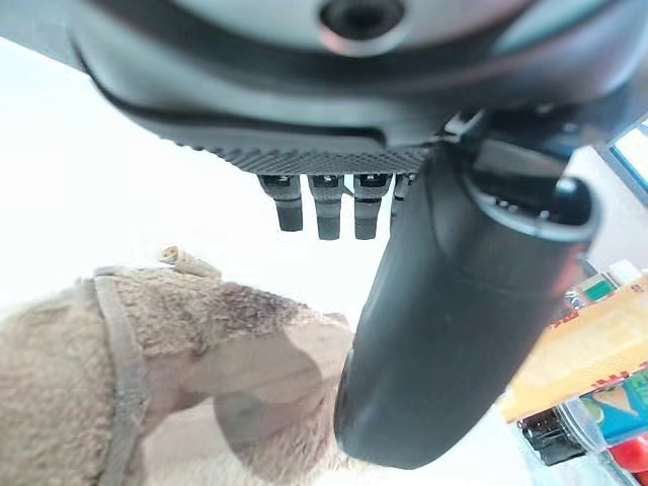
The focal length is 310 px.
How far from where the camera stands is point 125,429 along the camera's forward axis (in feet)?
0.294

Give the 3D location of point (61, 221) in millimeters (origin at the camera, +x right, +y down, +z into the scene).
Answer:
(-143, -18, 156)

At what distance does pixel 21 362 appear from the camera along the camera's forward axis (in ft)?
0.267

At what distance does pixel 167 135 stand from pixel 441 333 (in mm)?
68

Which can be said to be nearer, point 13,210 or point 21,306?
point 21,306

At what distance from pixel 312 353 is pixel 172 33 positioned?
0.382ft

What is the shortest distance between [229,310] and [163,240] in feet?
0.335

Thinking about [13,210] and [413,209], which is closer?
[413,209]

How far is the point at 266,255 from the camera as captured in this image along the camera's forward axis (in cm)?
24.3

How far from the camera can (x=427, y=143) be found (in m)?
0.058

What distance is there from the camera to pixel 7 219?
5.51 inches

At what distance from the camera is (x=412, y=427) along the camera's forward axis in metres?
0.075

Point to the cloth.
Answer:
(131,365)

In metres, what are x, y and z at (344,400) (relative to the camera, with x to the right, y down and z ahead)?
(0.002, 0.042, 0.089)

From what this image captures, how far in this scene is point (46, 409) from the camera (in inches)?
3.14

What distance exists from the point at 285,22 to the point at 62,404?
10.7cm

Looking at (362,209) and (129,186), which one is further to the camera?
(129,186)

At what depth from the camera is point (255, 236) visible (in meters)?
0.247
